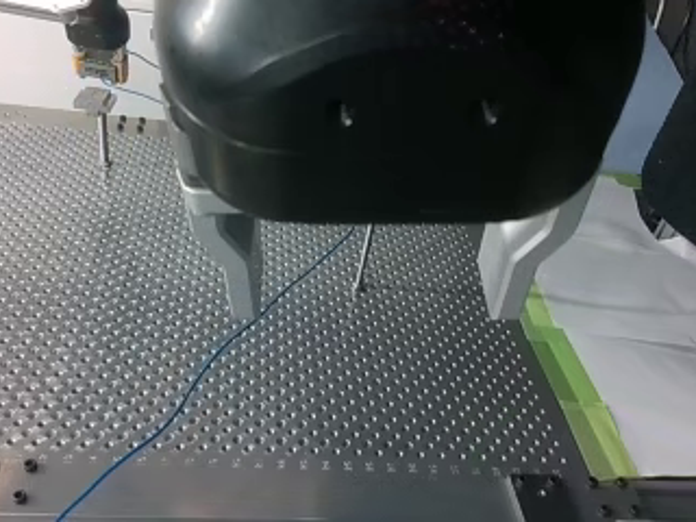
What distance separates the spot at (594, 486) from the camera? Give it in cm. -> 61.5 cm
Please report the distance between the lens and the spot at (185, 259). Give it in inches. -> 31.1 in
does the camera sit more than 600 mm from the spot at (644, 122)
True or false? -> true
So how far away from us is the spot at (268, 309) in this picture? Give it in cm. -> 74.2 cm
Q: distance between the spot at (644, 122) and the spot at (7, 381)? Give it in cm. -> 121.0 cm
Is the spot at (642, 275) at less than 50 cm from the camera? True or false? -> false
